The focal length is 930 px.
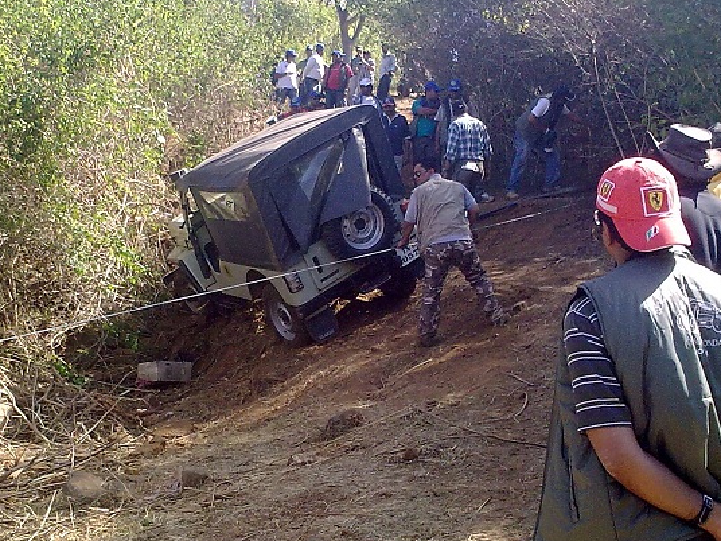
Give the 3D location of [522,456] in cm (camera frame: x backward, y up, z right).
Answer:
(-531, -107, 93)

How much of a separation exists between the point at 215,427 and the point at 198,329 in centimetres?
263

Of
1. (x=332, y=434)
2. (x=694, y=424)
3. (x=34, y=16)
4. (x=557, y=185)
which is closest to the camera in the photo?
(x=694, y=424)

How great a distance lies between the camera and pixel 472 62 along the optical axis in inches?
591

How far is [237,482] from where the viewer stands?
19.2 ft

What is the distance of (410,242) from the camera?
896 cm

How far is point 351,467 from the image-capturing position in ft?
18.7

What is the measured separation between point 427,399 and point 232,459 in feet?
4.88

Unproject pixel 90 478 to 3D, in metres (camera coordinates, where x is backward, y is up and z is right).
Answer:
(-5.76, -1.32, -1.72)

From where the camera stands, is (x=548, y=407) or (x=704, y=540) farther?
(x=548, y=407)

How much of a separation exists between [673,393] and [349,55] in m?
26.5

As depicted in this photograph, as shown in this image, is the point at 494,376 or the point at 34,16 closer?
the point at 494,376

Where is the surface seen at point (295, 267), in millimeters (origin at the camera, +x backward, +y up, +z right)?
(-8420, 29, -595)

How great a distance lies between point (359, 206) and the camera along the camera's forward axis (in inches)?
342

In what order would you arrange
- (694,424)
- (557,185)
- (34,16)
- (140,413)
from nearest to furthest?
(694,424) < (140,413) < (34,16) < (557,185)

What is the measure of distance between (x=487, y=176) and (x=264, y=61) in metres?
4.01

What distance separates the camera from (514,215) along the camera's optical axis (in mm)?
12325

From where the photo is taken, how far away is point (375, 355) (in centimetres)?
828

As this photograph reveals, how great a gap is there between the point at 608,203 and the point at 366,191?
6556 mm

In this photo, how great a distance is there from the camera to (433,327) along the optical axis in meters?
8.18

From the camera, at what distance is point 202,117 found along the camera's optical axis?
12.9m

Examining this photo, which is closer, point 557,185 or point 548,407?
point 548,407

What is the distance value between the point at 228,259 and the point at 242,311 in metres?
1.12
